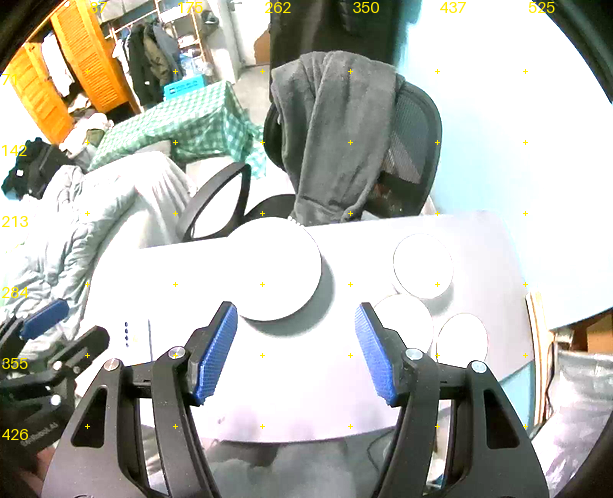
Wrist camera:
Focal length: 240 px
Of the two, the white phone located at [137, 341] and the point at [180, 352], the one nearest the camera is the point at [180, 352].
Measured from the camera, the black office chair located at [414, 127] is thirty-nine centimetres away.
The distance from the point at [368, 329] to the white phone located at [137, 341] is forty-six centimetres.
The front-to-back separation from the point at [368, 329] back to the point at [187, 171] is one hundred thirty-nine centimetres.
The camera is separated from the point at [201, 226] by one hundred thirty centimetres.
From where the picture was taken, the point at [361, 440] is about seventy-six centimetres away.
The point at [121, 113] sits one hundred fifty centimetres from the camera.
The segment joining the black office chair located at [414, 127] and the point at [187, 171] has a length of one hundred fifty-one centimetres.
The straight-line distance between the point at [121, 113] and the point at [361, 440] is two hundred ninety-nine centimetres.
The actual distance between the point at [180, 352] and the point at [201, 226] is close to one hundred thirty-four centimetres.
